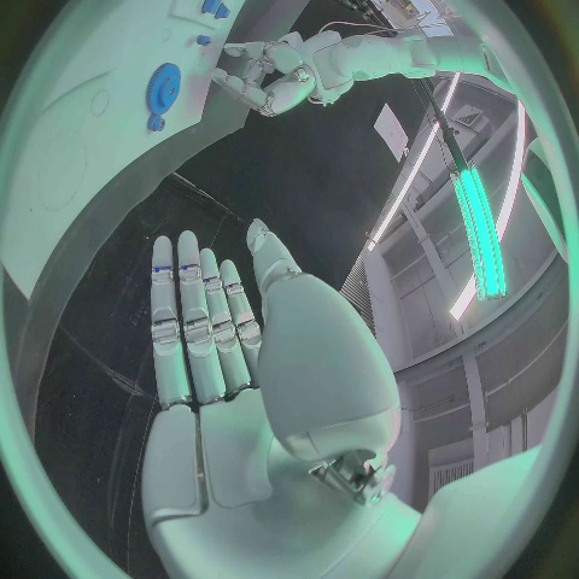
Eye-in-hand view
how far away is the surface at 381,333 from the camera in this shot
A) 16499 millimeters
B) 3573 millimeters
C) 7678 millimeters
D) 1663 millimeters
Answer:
D)
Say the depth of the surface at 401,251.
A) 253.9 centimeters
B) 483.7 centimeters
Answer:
A)
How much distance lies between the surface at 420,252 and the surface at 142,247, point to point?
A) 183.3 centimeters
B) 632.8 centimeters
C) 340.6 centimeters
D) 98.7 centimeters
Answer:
C)
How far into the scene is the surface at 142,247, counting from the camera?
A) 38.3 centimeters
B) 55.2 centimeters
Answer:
B)
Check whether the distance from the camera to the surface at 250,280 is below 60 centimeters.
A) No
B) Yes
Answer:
A)
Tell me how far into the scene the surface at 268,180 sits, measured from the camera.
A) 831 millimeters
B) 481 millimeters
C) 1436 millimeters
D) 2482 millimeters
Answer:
A)
